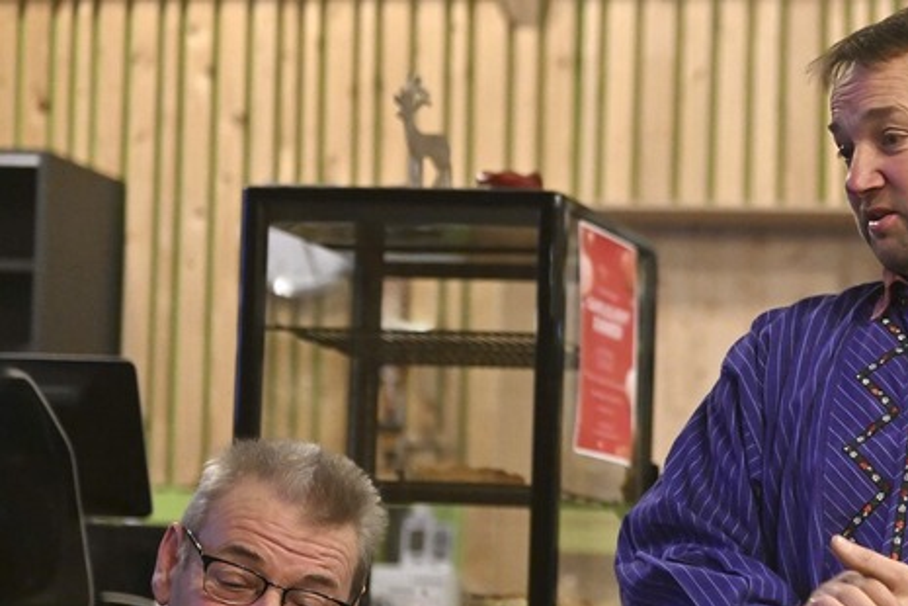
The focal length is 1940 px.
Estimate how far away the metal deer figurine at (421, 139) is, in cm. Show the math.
Edges: (413, 74), (433, 186)
Actual size: about 26.5 cm
Apparent size = sqrt((433 - 413)^2 + (186 - 74)^2) = 114 px
Depth = focal length * actual size / apparent size = 1940 * 26.5 / 114 = 451.0 cm
